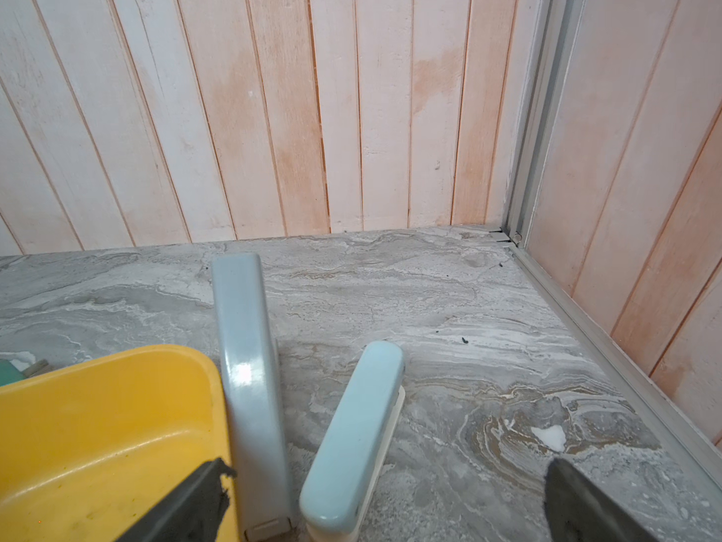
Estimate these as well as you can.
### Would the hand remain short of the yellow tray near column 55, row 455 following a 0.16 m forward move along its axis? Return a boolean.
False

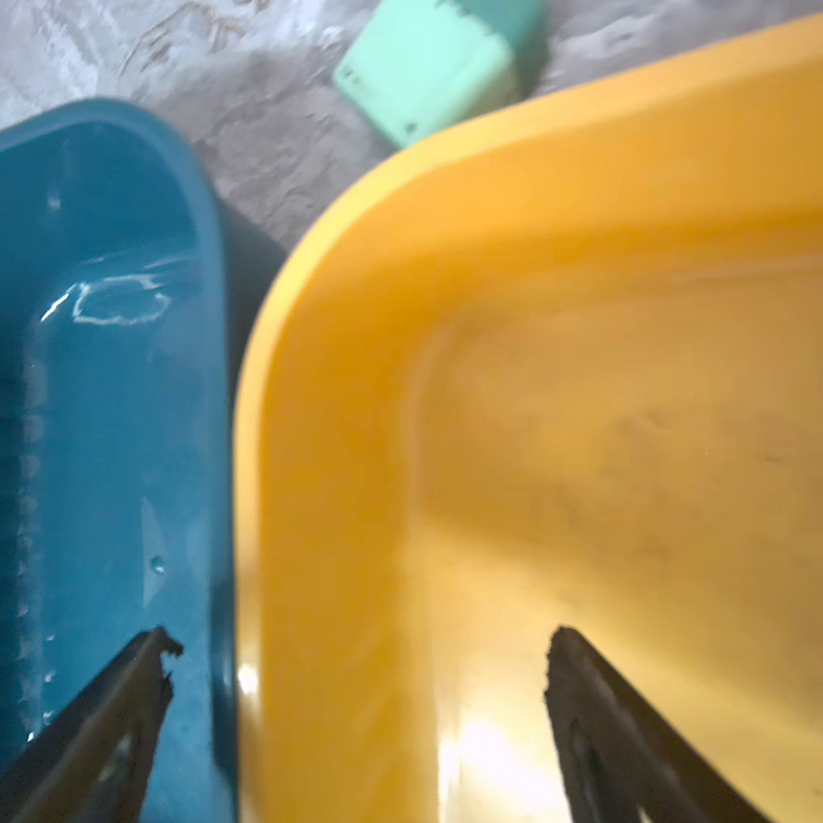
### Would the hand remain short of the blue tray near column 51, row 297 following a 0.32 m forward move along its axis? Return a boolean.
False

